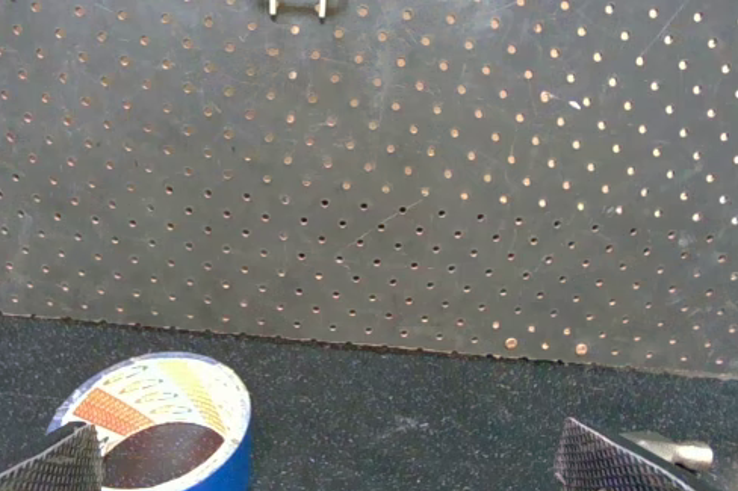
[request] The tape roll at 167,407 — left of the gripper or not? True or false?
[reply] True.
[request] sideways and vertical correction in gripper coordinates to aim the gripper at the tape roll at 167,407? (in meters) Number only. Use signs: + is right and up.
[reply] (-0.095, -0.124)
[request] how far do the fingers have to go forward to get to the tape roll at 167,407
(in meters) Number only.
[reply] 0.137
